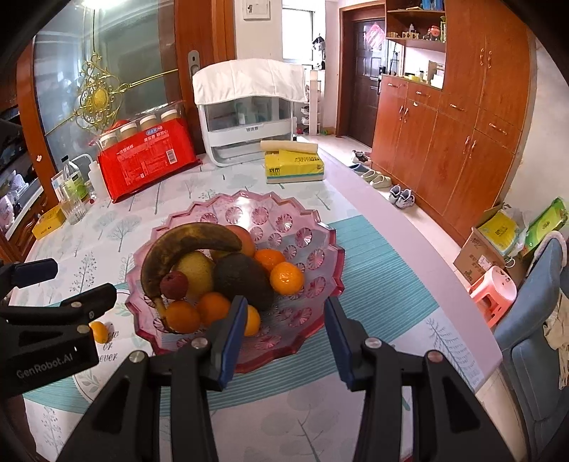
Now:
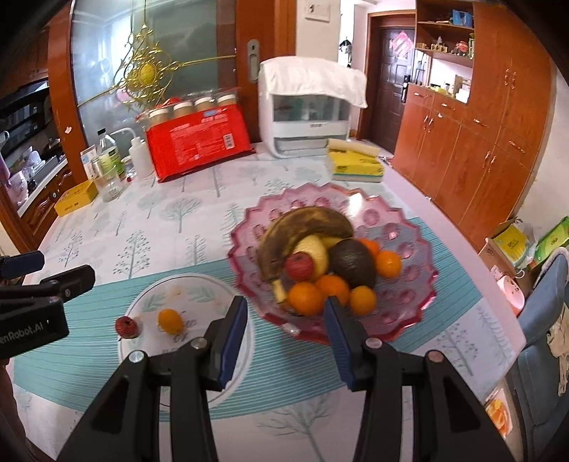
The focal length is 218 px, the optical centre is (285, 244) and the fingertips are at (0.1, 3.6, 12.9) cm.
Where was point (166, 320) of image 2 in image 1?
[96, 332]
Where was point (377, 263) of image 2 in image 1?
[271, 277]
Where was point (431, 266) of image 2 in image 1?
[337, 279]
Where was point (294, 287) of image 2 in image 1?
[169, 306]
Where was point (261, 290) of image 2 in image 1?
[151, 308]
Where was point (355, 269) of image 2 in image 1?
[235, 287]
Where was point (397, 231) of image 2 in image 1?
[310, 237]
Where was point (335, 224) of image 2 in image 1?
[214, 239]
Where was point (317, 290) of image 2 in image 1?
[190, 309]
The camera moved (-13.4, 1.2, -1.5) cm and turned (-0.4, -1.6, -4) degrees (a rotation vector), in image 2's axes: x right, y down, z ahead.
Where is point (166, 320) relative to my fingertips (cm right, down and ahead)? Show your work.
In image 1: (96, 332)
Lens distortion: too large to triangulate
Estimated depth ≈ 23.0 cm
Right of the camera ≈ -14.8 cm
Down from the camera ≈ 9.5 cm
Offset = (right, down, depth) − fingertips = (-14.8, 9.5, 23.0) − (0.1, 3.6, 12.9) = (-14.9, 5.9, 10.1) cm
Between the fingers? no
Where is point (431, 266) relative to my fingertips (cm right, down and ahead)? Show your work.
In image 1: (337, 279)
Lens distortion: too large to triangulate
Estimated depth ≈ 24.1 cm
Right of the camera ≈ 19.4 cm
Down from the camera ≈ 2.9 cm
Offset = (right, down, depth) − fingertips = (19.4, 2.9, 24.1) − (0.1, 3.6, 12.9) = (19.3, -0.7, 11.2) cm
Between the fingers? no
